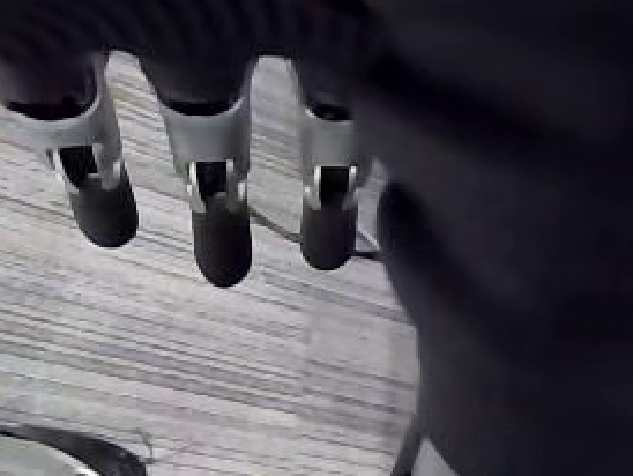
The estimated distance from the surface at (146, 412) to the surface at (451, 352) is 49.3cm.
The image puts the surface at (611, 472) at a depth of 6.3cm.
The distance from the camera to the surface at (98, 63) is 9.0cm.
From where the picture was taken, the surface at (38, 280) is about 52.9cm away.
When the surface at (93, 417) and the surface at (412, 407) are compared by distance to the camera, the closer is the surface at (93, 417).
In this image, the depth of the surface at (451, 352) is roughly 6.2cm.
